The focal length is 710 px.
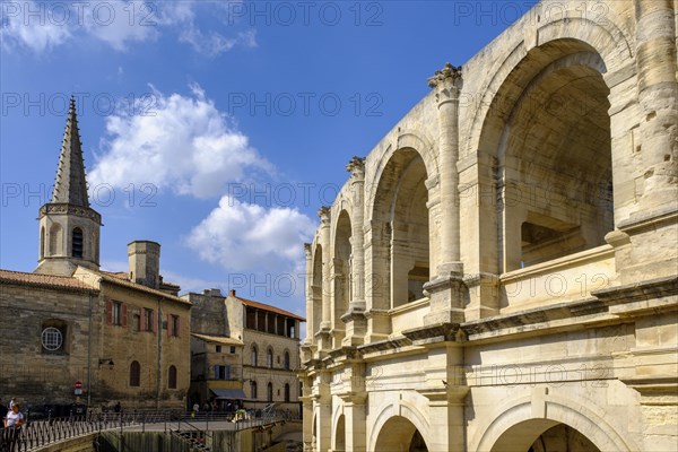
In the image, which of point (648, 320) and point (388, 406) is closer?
point (648, 320)

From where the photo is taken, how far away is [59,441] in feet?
66.1

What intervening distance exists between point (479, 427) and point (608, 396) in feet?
9.63

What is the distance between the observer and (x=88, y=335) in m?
36.0

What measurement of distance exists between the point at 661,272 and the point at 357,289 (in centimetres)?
1008

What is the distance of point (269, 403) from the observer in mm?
54438

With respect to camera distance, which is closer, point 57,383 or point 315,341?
point 315,341

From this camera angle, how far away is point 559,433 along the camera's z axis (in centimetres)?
1350

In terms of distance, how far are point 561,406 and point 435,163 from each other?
217 inches

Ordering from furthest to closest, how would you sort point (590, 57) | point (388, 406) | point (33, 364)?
point (33, 364), point (388, 406), point (590, 57)

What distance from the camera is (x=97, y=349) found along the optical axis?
120ft

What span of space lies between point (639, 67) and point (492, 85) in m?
3.58

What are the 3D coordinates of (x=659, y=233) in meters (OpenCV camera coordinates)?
(3.63, 0.08, 8.07)

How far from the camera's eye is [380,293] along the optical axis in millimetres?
16516

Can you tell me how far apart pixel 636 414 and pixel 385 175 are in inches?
360

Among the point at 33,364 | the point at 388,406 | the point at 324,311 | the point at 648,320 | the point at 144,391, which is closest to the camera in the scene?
the point at 648,320

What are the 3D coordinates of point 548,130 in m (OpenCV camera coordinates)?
(3.66, -1.67, 12.46)

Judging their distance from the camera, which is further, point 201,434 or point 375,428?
point 201,434

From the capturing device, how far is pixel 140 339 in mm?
40688

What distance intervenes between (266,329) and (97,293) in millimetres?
21480

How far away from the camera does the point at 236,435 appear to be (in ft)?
88.5

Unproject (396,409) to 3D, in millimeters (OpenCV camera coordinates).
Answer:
(1189, 3825, 14852)

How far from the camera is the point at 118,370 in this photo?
125ft
